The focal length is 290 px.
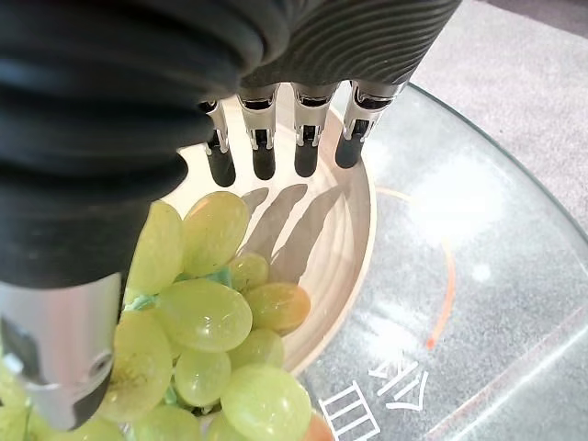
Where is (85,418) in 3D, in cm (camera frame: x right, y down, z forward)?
(-5.2, 4.9, 7.9)

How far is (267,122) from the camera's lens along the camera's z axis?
155mm

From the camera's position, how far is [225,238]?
0.135m

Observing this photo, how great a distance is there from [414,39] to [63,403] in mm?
124

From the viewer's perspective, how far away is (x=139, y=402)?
0.095 meters

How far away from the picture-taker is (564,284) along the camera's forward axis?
564 millimetres

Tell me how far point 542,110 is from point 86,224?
95.2cm

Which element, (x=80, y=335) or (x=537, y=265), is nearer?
(x=80, y=335)

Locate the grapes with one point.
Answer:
(207, 313)

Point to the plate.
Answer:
[339,221]

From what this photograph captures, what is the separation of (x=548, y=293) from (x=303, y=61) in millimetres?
716

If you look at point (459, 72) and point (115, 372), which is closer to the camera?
point (115, 372)

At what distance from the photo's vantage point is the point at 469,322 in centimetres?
56.2

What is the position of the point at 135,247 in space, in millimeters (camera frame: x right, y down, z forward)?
(-32, 3, 65)

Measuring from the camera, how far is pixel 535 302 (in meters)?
0.560

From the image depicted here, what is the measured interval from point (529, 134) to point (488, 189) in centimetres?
17.9

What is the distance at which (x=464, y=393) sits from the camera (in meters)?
0.522

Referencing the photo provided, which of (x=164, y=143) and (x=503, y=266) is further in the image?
(x=503, y=266)

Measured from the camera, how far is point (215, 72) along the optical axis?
0.055 meters
